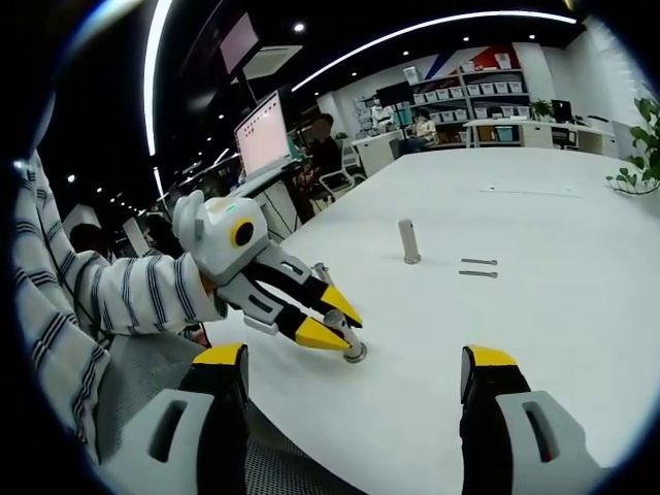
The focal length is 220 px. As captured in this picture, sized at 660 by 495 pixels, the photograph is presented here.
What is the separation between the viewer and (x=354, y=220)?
52.6 cm

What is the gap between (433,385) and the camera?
15.7 cm

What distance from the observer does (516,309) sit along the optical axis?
177mm

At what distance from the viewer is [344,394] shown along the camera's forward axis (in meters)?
0.179

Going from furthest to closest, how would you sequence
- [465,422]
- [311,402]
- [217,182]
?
[217,182] → [311,402] → [465,422]

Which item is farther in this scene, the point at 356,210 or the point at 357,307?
the point at 356,210

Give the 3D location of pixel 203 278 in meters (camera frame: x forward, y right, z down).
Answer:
(0.196, -0.148, 0.027)

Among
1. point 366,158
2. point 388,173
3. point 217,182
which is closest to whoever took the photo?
point 388,173

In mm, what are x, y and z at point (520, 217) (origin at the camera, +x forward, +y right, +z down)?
(300, 321, -66)

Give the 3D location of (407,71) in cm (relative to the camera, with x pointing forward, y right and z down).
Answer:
(389.6, 159.9, -454.4)

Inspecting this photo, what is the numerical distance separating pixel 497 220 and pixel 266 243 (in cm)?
37.4

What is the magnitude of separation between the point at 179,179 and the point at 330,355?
6.125 metres

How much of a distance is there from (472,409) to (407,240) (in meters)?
0.239

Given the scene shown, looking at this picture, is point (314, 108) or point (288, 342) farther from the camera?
point (314, 108)

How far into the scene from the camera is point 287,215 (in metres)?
1.962

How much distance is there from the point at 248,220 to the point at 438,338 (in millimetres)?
213

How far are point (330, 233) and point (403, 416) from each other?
41.9 centimetres

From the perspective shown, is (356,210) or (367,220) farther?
(356,210)

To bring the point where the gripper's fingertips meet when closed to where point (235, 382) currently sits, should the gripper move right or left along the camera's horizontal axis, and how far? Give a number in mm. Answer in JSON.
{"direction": "left", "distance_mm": 68}

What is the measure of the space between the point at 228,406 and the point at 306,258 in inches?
14.52

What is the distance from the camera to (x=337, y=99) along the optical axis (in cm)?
519.2

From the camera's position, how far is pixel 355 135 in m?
5.390

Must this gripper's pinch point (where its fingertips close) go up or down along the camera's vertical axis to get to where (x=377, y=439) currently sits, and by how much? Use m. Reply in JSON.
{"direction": "down", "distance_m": 0.093}

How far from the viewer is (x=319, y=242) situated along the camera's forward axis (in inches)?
19.21

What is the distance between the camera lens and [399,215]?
0.469m

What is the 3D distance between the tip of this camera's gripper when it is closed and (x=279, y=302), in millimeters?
92

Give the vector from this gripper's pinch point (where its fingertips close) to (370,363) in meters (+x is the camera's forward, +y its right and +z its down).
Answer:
(0.076, 0.023, 0.051)
